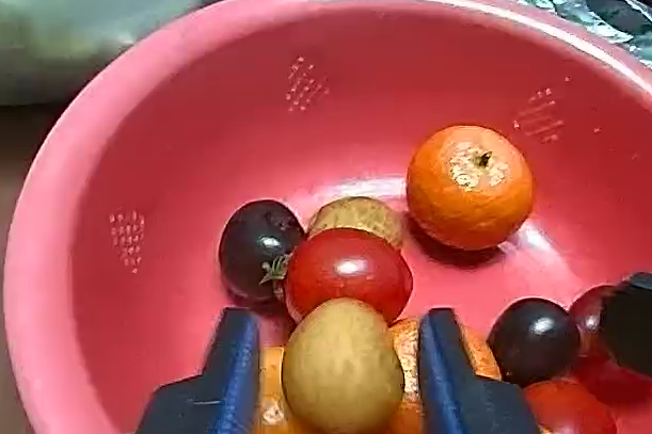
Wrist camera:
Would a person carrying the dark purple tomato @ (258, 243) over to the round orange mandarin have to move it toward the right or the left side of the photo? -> right
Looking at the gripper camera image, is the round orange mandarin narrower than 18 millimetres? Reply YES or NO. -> NO
